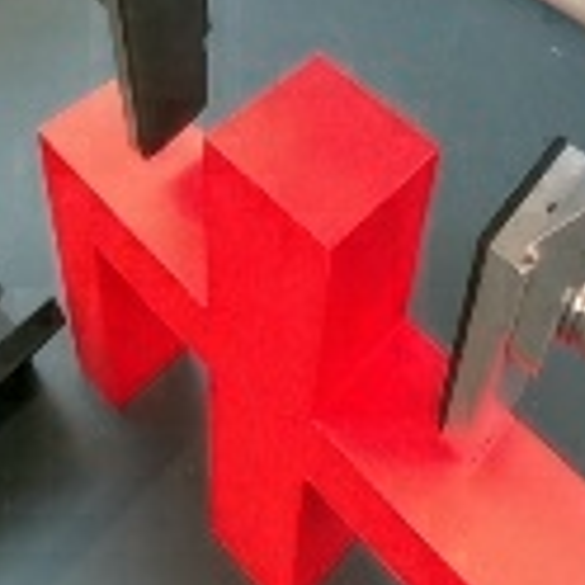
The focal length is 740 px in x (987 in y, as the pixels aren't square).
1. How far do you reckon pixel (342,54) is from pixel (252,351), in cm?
Roughly 21 cm
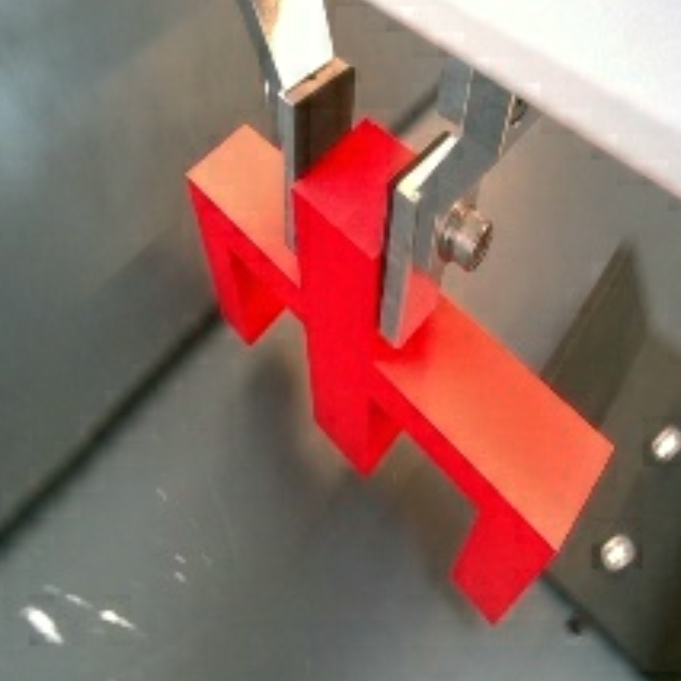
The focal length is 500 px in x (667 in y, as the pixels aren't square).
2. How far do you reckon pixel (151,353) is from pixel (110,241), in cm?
Roughly 5 cm
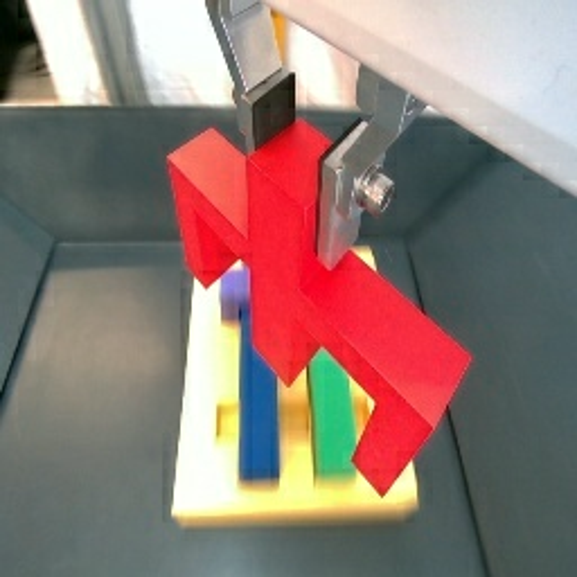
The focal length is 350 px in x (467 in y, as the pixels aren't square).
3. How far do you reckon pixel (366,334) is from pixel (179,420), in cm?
Roughly 33 cm
